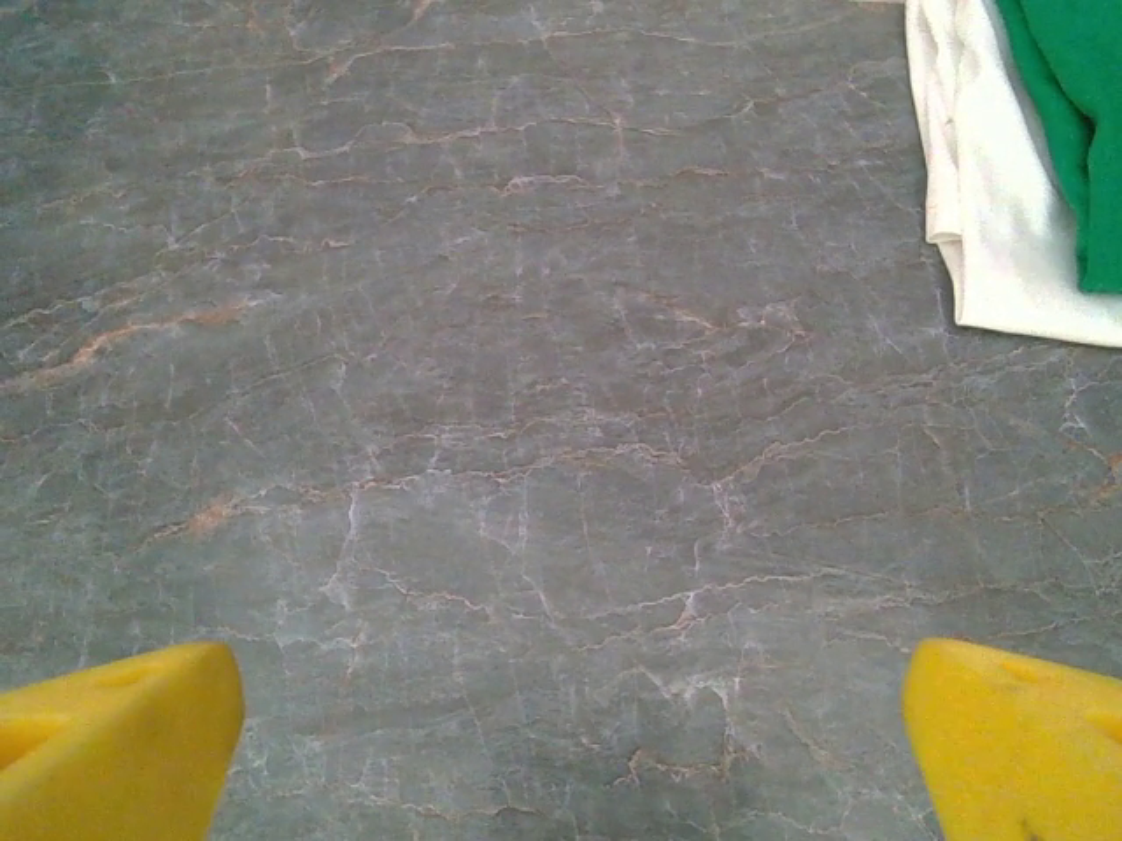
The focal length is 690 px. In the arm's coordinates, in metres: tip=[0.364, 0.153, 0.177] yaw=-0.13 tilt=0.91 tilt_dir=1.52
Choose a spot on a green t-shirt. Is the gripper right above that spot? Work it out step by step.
Green t-shirt: at (1079, 123)
Going straight down, the gripper lands at: (615, 717)
Gap right in the image ≈ 0.203 m
Gap up in the image ≈ 0.225 m
Image right, in the arm's axes = (cos(yaw), sin(yaw)) = (cos(-0.13), sin(-0.13)) = (0.992, -0.130)
Image up, in the arm's axes = (-sin(yaw), cos(yaw)) = (0.130, 0.992)
Move = gap right · image right + gap up · image up = 0.203 · (0.992, -0.130) + 0.225 · (0.130, 0.992) = (0.231, 0.197) m
Target = tip + move = (0.364, 0.153) + (0.231, 0.197) = (0.595, 0.350) m
Distance to move = √(0.231² + 0.197²) = 0.304 m
Lined up (within 0.02 m)? 0.304 ≥ 0.02, so no
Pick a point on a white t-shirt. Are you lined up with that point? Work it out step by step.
White t-shirt: at (982, 193)
Going straight down, the gripper lands at: (615, 717)
Gap right in the image ≈ 0.167 m
Gap up in the image ≈ 0.206 m
Image right, in the arm's axes = (cos(yaw), sin(yaw)) = (cos(-0.13), sin(-0.13)) = (0.992, -0.130)
Image up, in the arm's axes = (-sin(yaw), cos(yaw)) = (0.130, 0.992)
Move = gap right · image right + gap up · image up = 0.167 · (0.992, -0.130) + 0.206 · (0.130, 0.992) = (0.192, 0.183) m
Target = tip + move = (0.364, 0.153) + (0.192, 0.183) = (0.556, 0.336) m
Distance to move = √(0.192² + 0.183²) = 0.265 m
Lined up (within 0.02 m)? 0.265 ≥ 0.02, so no
